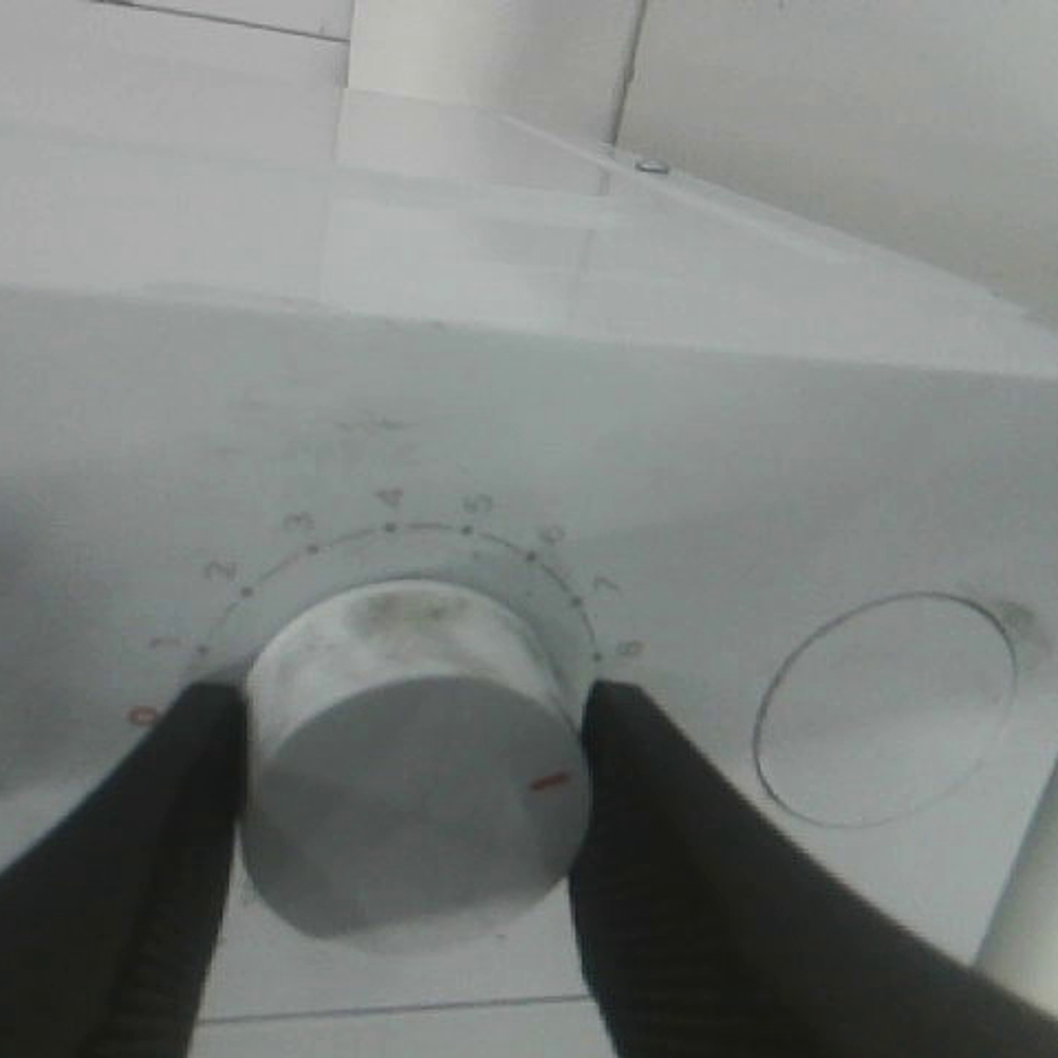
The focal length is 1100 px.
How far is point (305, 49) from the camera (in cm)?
80.8
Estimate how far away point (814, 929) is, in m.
0.077
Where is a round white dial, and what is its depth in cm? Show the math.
Location: (406, 783)
Opposite edges: (415, 580), (415, 948)
Size in pixels = 948 − 580 = 368 px
Actual size ≈ 3.8 cm
Depth = focal length × actual size / size in pixels = 1100 × 3.8 / 368 = 11.4 cm
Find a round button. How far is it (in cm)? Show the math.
Location: (889, 708)
Opposite edges: (758, 781), (1011, 637)
Size in pixels = √((1011 − 758)² + (781 − 637)²) = 291 px
Actual size ≈ 3.4 cm
Depth = focal length × actual size / size in pixels = 1100 × 3.4 / 291 = 12.9 cm
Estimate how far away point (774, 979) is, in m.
0.070
